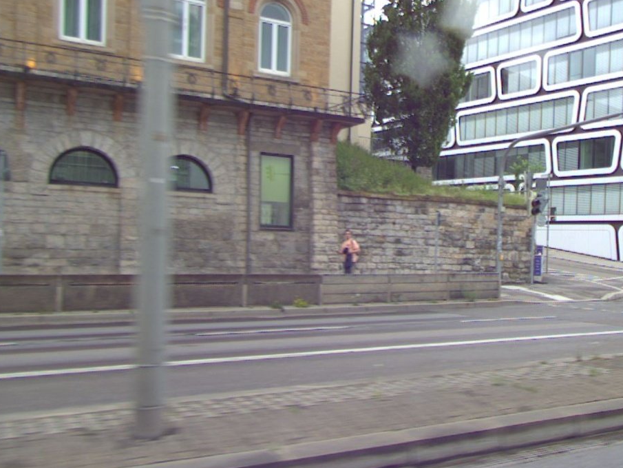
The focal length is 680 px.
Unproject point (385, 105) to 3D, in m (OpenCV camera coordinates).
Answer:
(3.32, -5.48, 30.19)

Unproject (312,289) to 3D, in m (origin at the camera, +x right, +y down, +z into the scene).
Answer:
(0.05, 1.40, 17.91)

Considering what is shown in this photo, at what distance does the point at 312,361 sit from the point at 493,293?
13.2 m

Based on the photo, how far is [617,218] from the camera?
50310 mm

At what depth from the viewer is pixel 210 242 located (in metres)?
20.7

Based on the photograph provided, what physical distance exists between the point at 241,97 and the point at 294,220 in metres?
4.03

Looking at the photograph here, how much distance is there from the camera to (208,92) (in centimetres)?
2075

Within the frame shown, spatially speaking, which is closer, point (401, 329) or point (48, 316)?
point (401, 329)

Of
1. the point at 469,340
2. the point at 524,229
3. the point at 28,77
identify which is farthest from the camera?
the point at 524,229

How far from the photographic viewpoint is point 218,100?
20.3 m

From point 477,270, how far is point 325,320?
769 centimetres

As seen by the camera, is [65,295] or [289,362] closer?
[289,362]

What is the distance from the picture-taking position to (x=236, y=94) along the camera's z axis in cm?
2134

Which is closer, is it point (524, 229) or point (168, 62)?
point (168, 62)

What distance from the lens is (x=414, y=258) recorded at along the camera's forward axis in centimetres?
2430

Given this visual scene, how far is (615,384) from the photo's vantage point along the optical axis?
21.1 ft

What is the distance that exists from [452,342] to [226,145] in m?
12.0

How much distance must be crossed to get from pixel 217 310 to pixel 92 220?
528 centimetres

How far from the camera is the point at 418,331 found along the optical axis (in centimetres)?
1263

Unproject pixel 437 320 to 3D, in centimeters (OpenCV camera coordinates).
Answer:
(275, 180, 1445)

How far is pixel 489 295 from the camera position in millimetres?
20350

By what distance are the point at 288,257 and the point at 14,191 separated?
7926 mm

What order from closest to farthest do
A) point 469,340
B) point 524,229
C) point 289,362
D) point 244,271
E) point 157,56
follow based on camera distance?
point 157,56 < point 289,362 < point 469,340 < point 244,271 < point 524,229
